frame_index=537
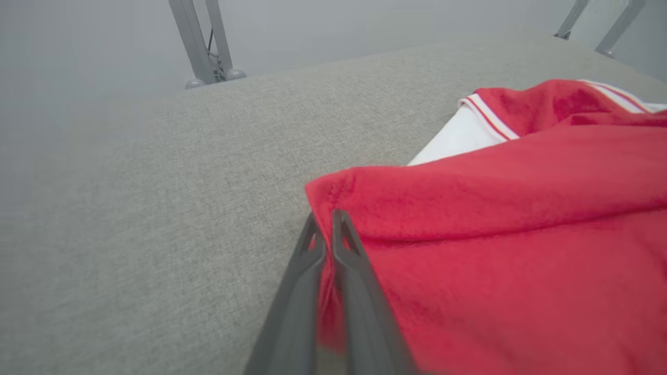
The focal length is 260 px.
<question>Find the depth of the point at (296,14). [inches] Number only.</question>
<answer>17.8</answer>
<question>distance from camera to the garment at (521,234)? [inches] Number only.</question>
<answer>4.5</answer>
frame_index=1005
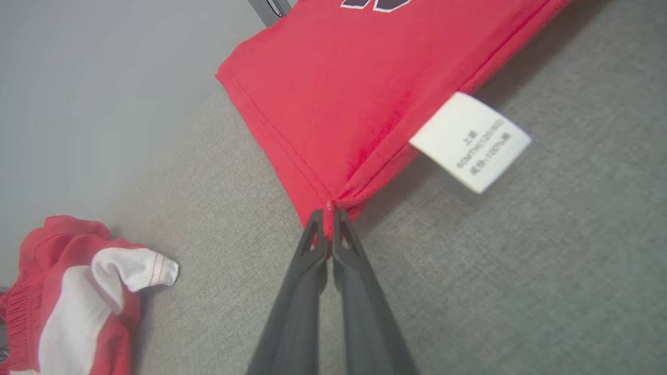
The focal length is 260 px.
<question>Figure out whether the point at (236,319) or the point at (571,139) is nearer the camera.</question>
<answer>point at (571,139)</answer>
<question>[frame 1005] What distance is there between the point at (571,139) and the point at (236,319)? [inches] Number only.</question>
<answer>7.4</answer>
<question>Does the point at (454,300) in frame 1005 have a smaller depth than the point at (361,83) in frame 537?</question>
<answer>Yes.</answer>
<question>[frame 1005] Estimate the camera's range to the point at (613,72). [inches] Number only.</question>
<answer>4.3</answer>
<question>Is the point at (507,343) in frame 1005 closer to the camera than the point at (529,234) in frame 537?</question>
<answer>Yes.</answer>
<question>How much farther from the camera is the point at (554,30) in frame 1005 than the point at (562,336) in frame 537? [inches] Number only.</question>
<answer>1.6</answer>
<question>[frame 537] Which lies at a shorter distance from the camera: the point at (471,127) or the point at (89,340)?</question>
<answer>point at (89,340)</answer>
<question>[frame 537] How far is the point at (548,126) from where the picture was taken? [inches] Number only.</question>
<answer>6.3</answer>
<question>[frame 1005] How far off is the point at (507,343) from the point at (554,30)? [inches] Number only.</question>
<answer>6.1</answer>
